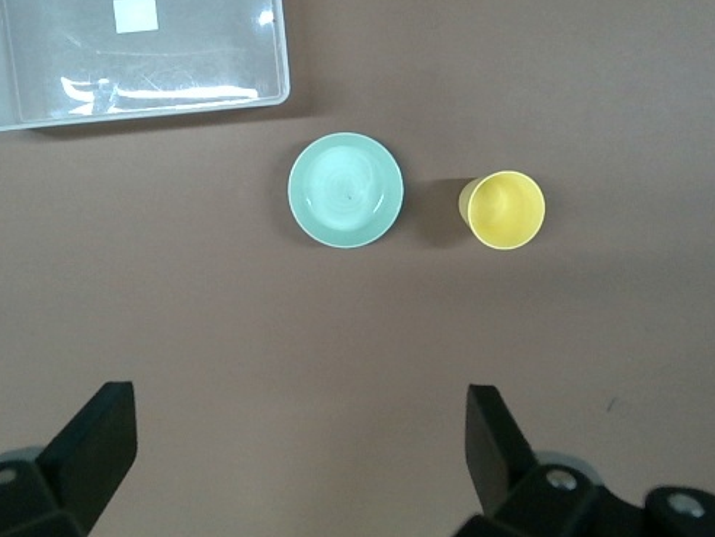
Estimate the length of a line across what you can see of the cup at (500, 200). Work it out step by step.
True size ≈ 8.5 cm
Opposite edges: (491, 173), (516, 248)
Size in the image = sqrt((516 - 491)^2 + (248 - 173)^2) = 79 px
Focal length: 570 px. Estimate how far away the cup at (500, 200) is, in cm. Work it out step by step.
Depth = focal length * true size / size in the image = 570 * 8.5 / 79 = 61.3 cm
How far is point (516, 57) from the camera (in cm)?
61.7
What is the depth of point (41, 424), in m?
0.645
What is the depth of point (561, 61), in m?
0.618
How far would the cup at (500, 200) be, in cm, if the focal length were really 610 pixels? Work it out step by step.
Depth = focal length * true size / size in the image = 610 * 8.5 / 79 = 65.6 cm
